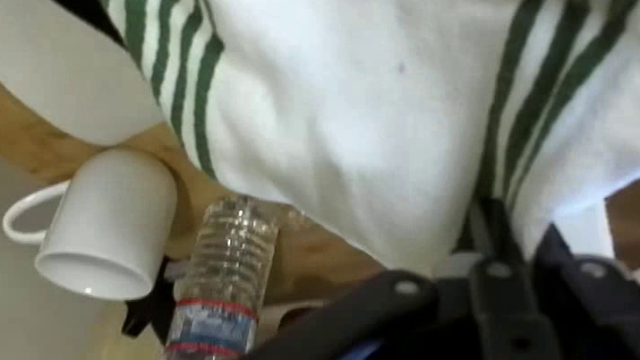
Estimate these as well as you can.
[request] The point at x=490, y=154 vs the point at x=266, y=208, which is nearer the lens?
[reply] The point at x=490, y=154 is in front.
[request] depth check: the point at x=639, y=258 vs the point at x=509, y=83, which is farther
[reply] I'd go with the point at x=639, y=258.
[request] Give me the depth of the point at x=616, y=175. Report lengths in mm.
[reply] Around 135 millimeters.
